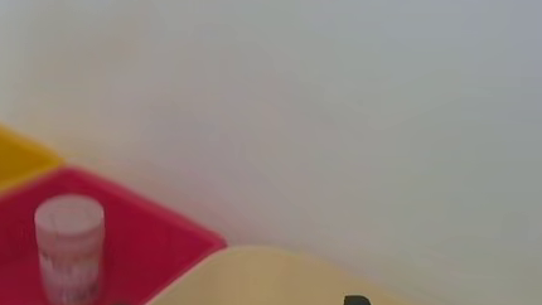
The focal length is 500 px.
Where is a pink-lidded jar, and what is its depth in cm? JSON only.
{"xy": [69, 222], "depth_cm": 35.2}
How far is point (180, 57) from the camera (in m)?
0.43
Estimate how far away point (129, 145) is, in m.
0.51
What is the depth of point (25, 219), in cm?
41.3
